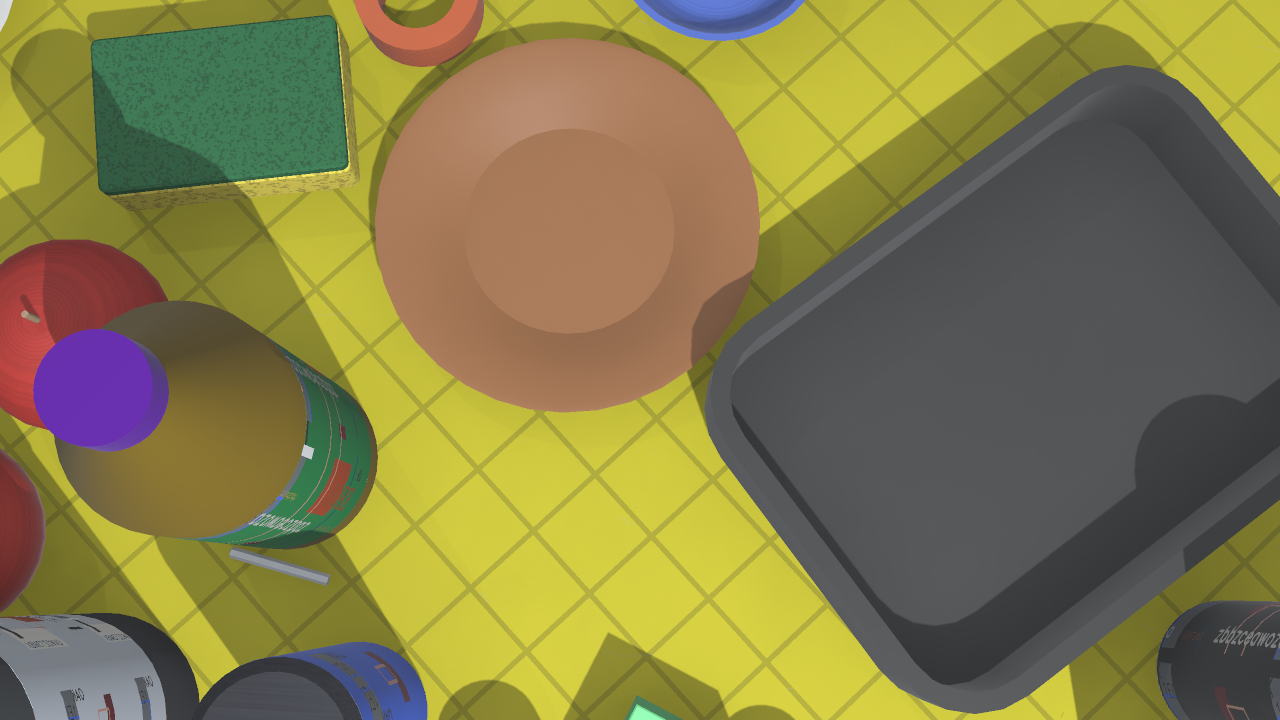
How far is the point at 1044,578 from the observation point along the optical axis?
21.92 inches

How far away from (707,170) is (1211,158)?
192 millimetres

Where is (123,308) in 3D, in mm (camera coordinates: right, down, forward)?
(-186, -19, 518)

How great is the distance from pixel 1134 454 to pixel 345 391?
30.9 cm

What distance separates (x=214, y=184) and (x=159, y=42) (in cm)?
6.0

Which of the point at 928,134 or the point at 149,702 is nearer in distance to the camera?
the point at 149,702

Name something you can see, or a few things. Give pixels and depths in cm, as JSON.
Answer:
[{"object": "tray", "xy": [1023, 392], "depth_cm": 56.8}, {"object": "bottle", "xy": [204, 430], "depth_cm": 39.6}]

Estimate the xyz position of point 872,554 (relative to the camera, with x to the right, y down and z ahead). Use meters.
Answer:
(0.090, 0.075, 0.558)

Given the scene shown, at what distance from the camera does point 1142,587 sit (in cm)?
51.5

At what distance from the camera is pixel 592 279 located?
57.4 cm

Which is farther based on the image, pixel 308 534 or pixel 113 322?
pixel 308 534

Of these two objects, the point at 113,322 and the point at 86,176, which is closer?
the point at 113,322

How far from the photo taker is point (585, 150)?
0.582 m

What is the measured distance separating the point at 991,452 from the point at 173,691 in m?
0.321

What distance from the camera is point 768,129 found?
23.15 inches

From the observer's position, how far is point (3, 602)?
0.522 m

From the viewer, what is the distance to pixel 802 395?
0.568 meters

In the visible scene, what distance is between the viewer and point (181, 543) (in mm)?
562
